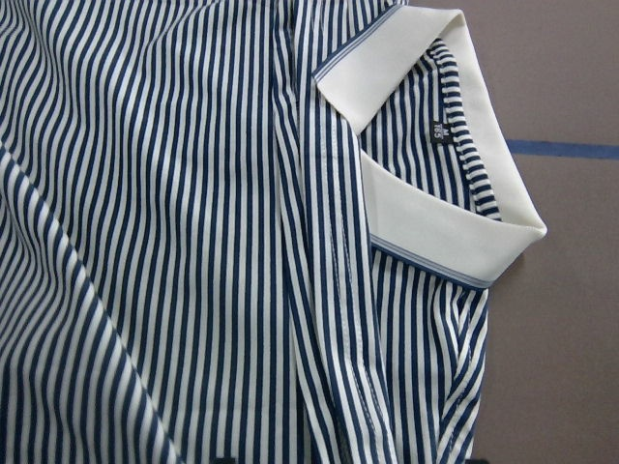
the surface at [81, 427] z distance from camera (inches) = 7.6
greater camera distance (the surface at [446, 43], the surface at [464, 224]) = surface at [446, 43]
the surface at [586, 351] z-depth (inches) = 8.8
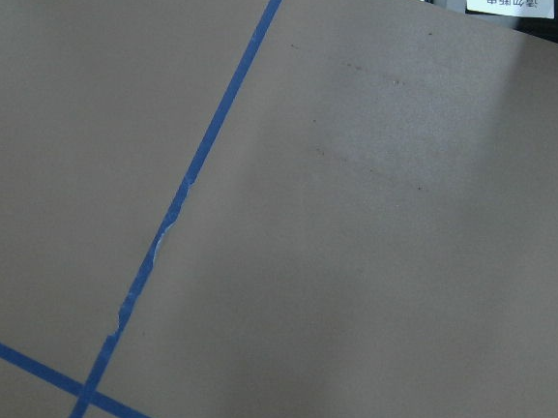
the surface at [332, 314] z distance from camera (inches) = 13.4
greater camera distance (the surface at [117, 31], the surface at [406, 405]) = surface at [117, 31]
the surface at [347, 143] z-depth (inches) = 14.4
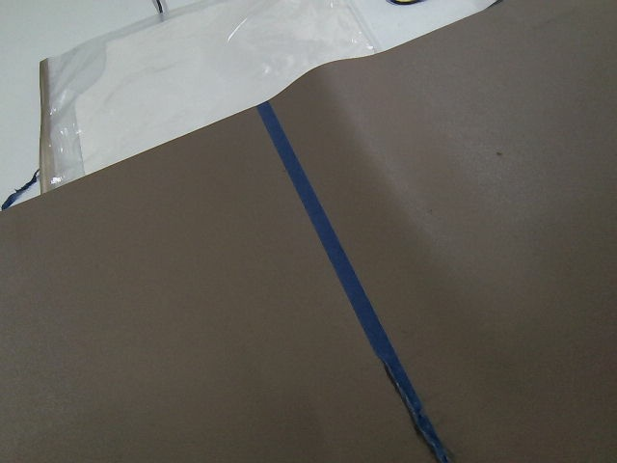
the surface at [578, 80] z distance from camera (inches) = 11.8
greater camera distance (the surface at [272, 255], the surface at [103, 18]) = surface at [103, 18]
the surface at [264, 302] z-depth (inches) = 10.5
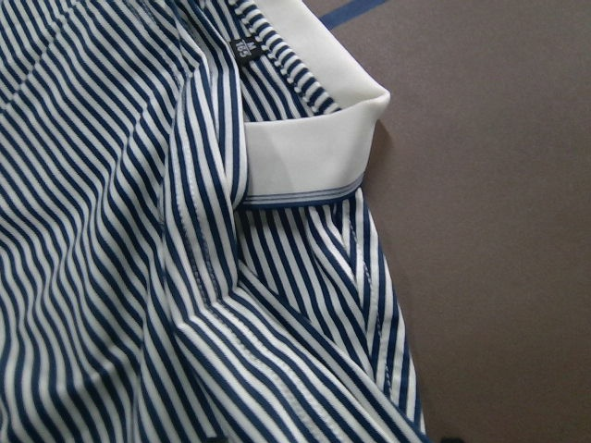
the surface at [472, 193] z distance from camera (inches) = 7.1
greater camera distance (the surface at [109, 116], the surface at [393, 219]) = surface at [109, 116]
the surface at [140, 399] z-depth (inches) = 6.8
